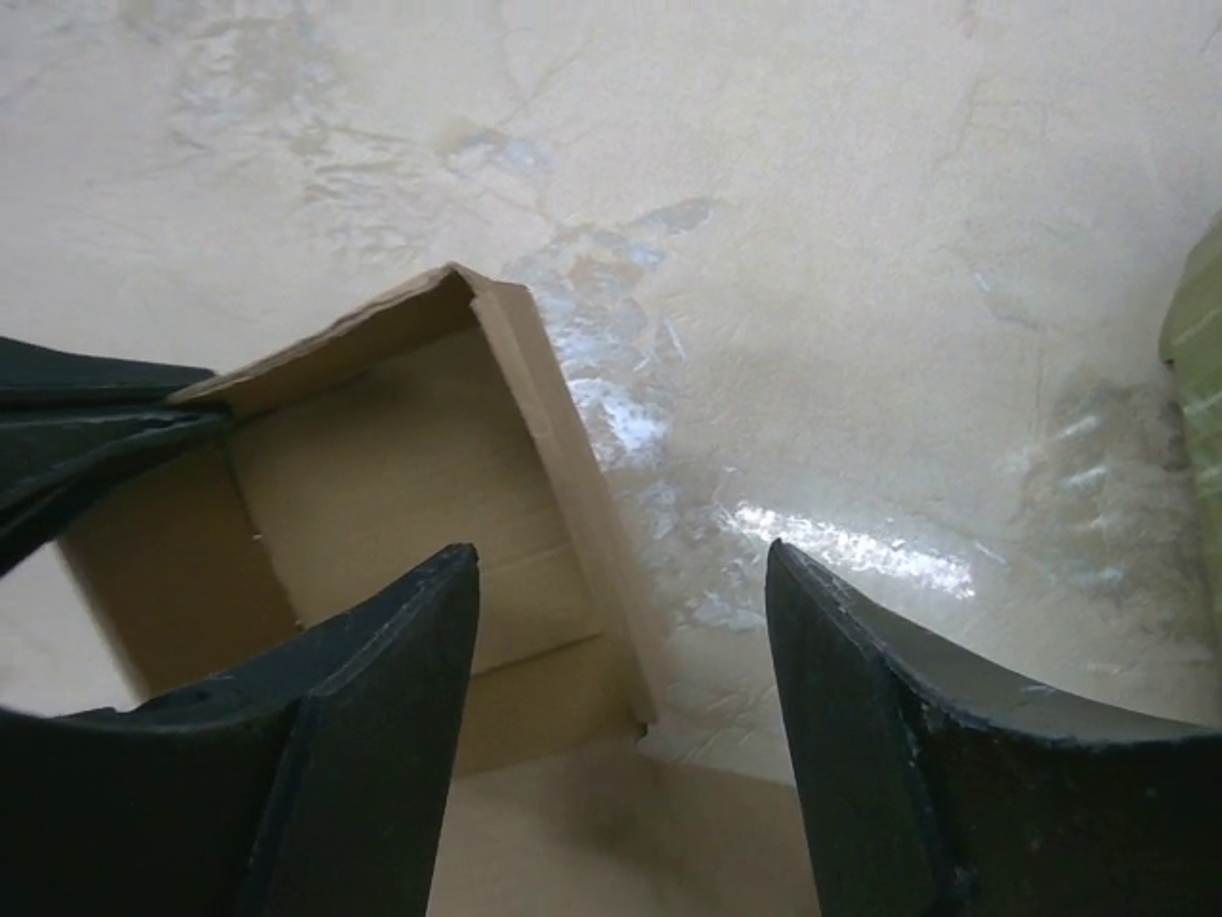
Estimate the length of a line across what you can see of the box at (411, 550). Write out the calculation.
True span: about 11.8 cm
Edges: (127, 664), (600, 475)
Span in pixels = sqrt((600 - 127)^2 + (664 - 475)^2) = 509 px
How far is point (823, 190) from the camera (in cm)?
29.1
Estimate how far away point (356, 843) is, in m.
0.085
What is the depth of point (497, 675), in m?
0.218
